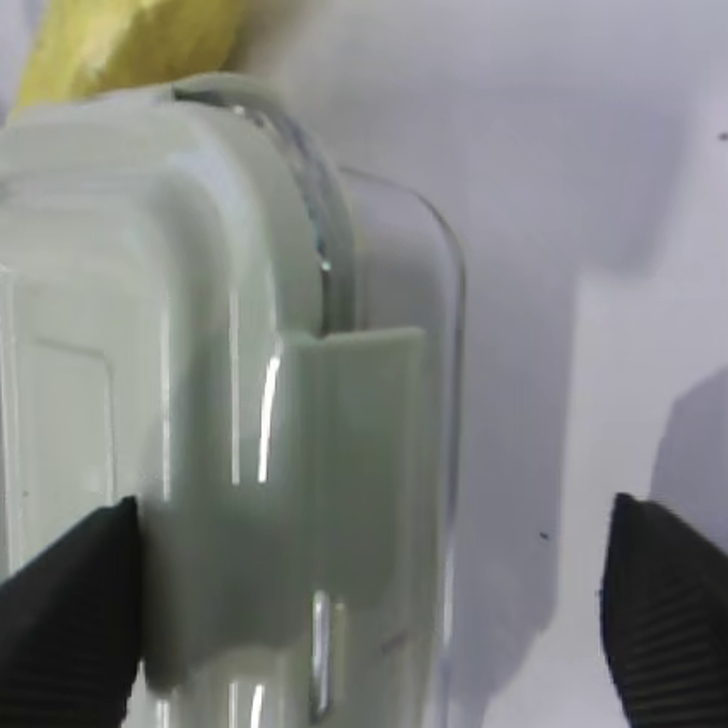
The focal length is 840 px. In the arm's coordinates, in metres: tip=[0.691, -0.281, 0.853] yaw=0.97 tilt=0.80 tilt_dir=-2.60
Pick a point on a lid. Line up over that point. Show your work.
Lid: at (173, 428)
Going straight down, the gripper lands at: (373, 555)
Offset right in the image ≈ -0.008 m
Offset up in the image ≈ 0.021 m
Image right, in the arm's axes = (cos(yaw), sin(yaw)) = (cos(0.97), sin(0.97)) = (0.565, 0.825)
Image up, in the arm's axes = (-sin(yaw), cos(yaw)) = (-0.825, 0.565)
Move = offset right * image right + offset up * image up = -0.008 * (0.565, 0.825) + 0.021 * (-0.825, 0.565) = (-0.022, 0.005) m
Goal = tip + move = (0.691, -0.281) + (-0.022, 0.005) = (0.669, -0.276) m
Length of the move = sqrt((-0.022)^2 + 0.005^2) = 0.023 m
Lined up before the move (within 0.02 m)? 0.023 >= 0.02, so no
